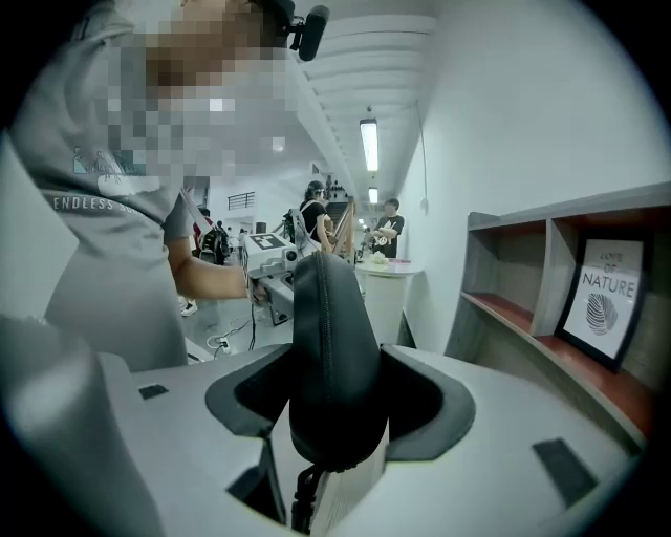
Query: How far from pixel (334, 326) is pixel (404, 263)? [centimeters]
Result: 152.6
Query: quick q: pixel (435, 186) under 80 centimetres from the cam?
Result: no
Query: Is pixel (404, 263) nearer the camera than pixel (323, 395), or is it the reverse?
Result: pixel (323, 395)
